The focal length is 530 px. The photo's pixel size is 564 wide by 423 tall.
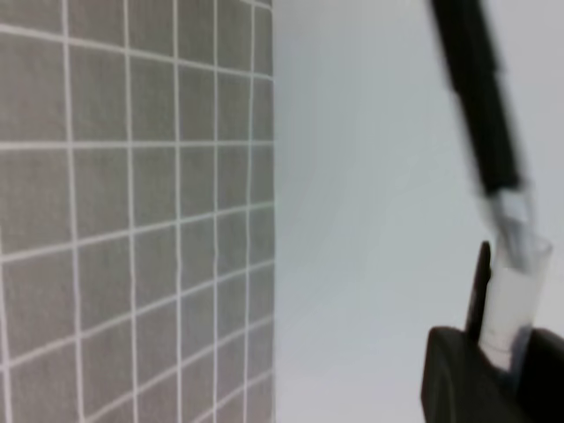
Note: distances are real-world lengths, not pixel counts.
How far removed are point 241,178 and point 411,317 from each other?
0.577 ft

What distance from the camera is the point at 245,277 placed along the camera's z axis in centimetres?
45.4

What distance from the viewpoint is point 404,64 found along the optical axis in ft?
1.335

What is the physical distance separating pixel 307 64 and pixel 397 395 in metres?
0.281

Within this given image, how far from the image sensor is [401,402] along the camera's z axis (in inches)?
17.44

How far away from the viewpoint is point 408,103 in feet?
1.351

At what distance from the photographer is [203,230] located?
0.402 meters

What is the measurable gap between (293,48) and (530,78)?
0.594 ft

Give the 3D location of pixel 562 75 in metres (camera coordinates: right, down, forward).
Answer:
(0.200, -0.104, 0.372)

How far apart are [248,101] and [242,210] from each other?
0.087 m

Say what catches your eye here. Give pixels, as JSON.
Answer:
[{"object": "pen cap", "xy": [513, 300]}]

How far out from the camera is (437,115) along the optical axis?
1.326ft

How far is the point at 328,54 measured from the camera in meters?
0.427

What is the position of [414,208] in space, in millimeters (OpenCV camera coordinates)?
(111, -14, 418)

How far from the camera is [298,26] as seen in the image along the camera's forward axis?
436 mm
